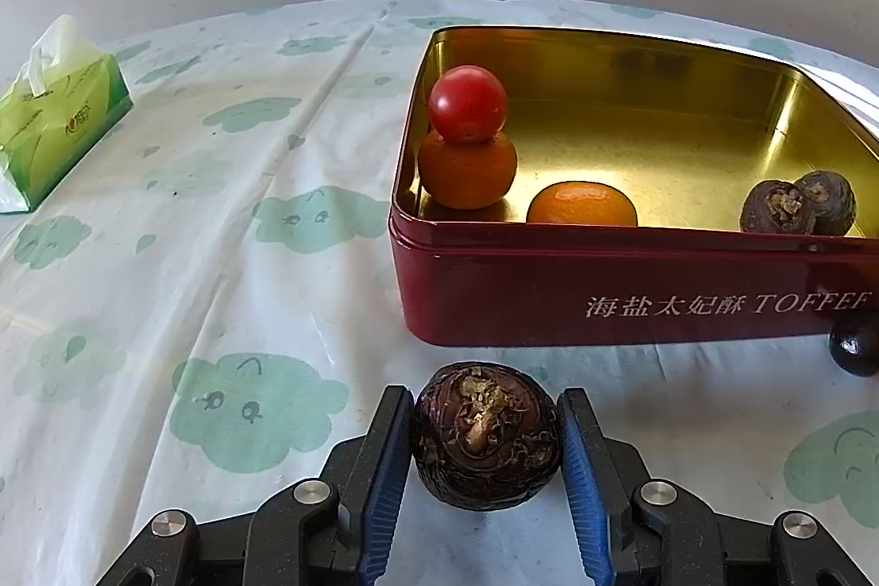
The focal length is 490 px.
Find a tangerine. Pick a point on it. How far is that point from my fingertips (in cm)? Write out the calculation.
Where the fingertips would meet: pixel (482, 400), depth ≈ 13.1 cm
Tangerine: pixel (591, 204), depth ≈ 16.6 cm
Ahead = object depth − fingertip depth = 16.6 − 13.1 = 3.5 cm
Right of the fingertips ≈ 3.8 cm
Down from the fingertips ≈ -5.9 cm
Distance = √(ahead² + right² + down²) = √(3.5² + 3.8² + (-5.9)²) = 7.8 cm
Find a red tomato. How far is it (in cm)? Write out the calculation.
Pixel: (469, 100)
Edge pixels: (428, 104), (506, 104)
Size in pixels = 506 − 428 = 78 px
Actual size ≈ 3.0 cm
Distance from the camera = focal length × actual size / size in pixels = 490 × 3.0 / 78 = 18.8 cm
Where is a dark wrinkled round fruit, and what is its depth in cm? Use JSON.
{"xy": [486, 442], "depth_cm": 10.1}
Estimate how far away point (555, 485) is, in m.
0.126
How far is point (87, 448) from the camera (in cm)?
12.1
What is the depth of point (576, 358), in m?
0.158
